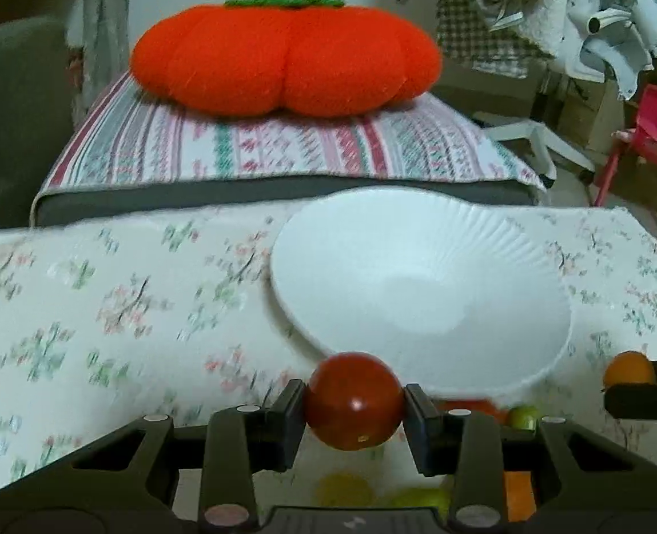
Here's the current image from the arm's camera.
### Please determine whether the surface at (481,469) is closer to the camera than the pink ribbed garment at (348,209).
No pink ribbed garment visible.

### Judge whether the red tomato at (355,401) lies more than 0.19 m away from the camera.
No.

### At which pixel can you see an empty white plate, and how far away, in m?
(509,269), 0.316 m

